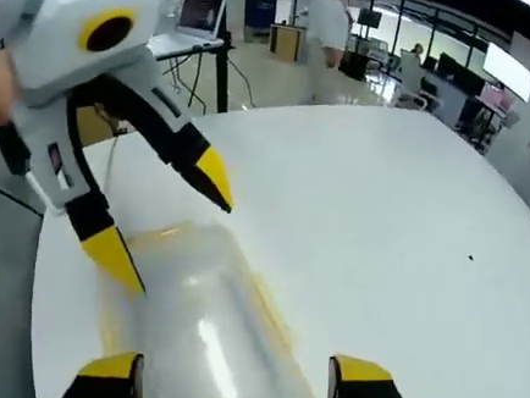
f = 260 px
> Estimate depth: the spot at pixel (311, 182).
Its depth is about 15.0 inches.
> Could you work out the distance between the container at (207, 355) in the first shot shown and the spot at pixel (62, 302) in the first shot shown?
Somewhere around 6.6 inches.
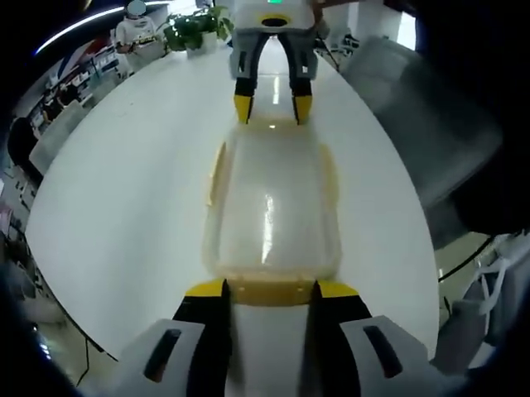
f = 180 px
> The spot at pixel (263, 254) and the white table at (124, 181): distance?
About 8.5 inches, straight-line.
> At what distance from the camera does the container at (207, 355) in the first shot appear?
The container at (207, 355) in the first shot sits about 7.3 inches away.
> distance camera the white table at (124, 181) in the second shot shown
I'd estimate 7.2 inches.
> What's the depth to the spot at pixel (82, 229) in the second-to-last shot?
Approximately 4.4 inches.
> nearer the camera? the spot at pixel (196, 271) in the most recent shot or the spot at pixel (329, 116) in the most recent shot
The spot at pixel (196, 271) in the most recent shot, I think.
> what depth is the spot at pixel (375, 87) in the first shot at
The camera is 154.6 inches from the spot at pixel (375, 87) in the first shot.
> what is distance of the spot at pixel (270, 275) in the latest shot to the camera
Roughly 4.7 inches from the viewpoint.
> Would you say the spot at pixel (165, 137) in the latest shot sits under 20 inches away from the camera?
yes
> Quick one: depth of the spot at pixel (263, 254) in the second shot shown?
The camera is 5.4 inches from the spot at pixel (263, 254) in the second shot shown.
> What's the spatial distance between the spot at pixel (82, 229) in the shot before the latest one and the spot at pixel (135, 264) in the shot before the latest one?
Around 5.9 inches.
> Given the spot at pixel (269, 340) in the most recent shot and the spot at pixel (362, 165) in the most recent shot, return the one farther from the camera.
Looks like the spot at pixel (362, 165) in the most recent shot.
